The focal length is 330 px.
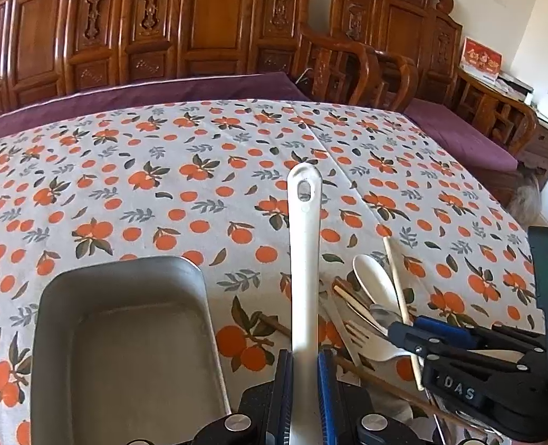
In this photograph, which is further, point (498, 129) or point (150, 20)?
point (498, 129)

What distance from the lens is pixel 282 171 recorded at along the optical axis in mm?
426

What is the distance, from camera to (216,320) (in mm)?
245

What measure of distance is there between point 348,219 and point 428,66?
1362mm

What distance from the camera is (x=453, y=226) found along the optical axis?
392mm

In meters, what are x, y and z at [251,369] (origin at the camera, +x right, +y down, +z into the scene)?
(-0.018, 0.105, 0.217)

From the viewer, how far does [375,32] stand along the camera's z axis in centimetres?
118.6

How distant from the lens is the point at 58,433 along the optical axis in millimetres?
138

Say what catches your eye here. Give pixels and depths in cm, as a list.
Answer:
- metal tray (59, 321): 19.1 cm
- white rice paddle (305, 395): 9.9 cm
- tablecloth (122, 195): 35.5 cm

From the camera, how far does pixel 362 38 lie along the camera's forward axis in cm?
119.7

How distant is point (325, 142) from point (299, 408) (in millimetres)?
468

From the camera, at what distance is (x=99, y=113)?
54.2cm

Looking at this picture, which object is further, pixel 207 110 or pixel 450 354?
pixel 207 110

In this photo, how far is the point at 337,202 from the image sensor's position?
0.387m

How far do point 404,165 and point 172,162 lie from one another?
358 millimetres

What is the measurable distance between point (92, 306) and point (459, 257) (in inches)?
15.25

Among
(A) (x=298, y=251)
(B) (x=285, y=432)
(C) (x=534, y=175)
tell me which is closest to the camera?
(B) (x=285, y=432)

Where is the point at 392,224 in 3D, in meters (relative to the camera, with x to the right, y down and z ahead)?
(0.140, 0.000, 0.370)
